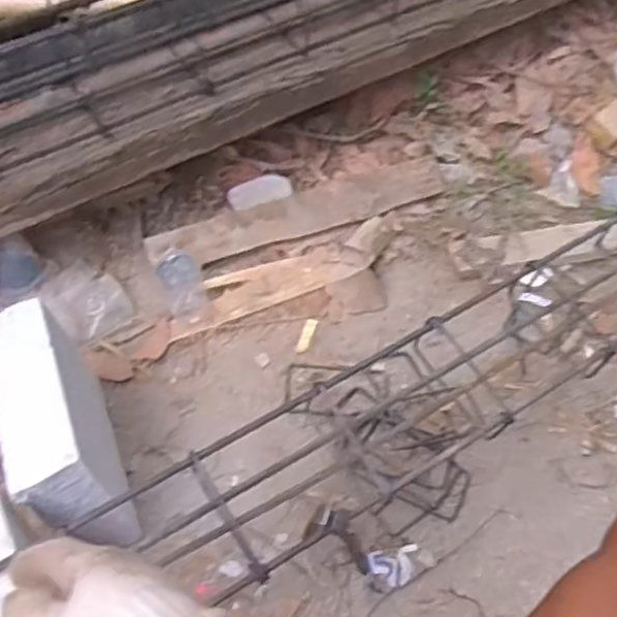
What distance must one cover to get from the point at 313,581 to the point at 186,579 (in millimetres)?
149

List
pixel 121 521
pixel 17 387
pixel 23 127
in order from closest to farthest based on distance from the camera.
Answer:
1. pixel 17 387
2. pixel 121 521
3. pixel 23 127

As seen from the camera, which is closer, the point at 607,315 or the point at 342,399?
the point at 342,399

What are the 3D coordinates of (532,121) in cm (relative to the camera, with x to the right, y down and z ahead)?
(37.5, -31.0, 114.4)

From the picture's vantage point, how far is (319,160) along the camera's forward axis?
107.4cm

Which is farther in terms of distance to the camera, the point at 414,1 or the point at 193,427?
the point at 414,1

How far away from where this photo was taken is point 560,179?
1.099 meters

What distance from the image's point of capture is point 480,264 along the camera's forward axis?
0.986 meters

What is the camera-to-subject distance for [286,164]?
105.8 cm

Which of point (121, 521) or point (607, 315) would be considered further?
point (607, 315)

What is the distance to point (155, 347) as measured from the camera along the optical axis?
909mm

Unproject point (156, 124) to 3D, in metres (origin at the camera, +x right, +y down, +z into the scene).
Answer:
(-0.207, -0.244, 0.898)

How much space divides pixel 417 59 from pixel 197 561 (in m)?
0.767

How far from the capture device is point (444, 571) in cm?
77.1

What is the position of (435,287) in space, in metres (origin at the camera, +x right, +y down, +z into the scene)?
(0.188, -0.028, 0.992)

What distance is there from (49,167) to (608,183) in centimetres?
87.8

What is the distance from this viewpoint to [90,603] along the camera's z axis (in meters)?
0.335

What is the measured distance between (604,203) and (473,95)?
28.1cm

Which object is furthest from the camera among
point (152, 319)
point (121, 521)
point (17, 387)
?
point (152, 319)

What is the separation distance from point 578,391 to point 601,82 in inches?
23.53

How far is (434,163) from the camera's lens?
41.49 inches

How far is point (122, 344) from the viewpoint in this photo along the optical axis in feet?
2.965

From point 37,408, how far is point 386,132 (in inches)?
28.30
